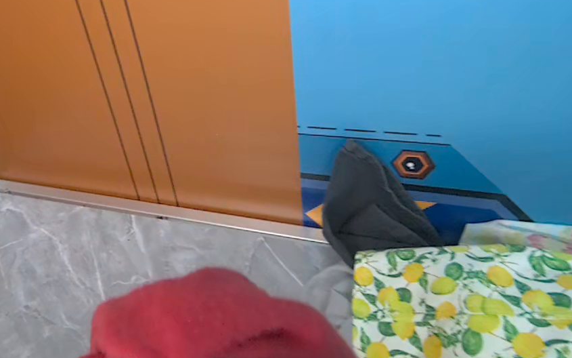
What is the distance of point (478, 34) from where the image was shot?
0.493 metres

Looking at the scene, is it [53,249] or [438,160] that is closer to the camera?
[438,160]

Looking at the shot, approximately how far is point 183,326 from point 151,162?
65.3 cm

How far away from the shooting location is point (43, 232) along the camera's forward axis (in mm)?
694

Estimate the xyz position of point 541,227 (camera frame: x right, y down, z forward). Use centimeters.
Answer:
(28.0, 4.3, 63.4)

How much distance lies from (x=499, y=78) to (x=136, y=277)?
493mm

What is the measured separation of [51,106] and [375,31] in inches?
19.34

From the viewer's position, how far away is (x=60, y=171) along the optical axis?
0.763 metres

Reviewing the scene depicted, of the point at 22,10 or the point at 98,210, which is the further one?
the point at 98,210

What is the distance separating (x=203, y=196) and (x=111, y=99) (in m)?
0.209

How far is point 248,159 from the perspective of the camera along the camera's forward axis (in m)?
0.663

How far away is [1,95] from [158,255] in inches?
14.25

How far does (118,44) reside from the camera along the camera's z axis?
1.843 ft

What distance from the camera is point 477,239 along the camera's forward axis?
0.644 meters

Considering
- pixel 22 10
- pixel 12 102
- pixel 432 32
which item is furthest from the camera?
pixel 12 102

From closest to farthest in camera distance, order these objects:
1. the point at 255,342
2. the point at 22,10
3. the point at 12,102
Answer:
the point at 255,342 → the point at 22,10 → the point at 12,102

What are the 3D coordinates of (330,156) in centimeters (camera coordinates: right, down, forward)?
(5.2, -3.1, 63.1)

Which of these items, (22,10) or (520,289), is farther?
(22,10)

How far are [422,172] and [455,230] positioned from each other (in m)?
0.096

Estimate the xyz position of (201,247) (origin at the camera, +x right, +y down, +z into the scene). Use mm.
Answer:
(-126, 90, 671)

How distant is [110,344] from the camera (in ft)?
0.269

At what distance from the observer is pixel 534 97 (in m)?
0.532

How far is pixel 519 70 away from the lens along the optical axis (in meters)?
0.514
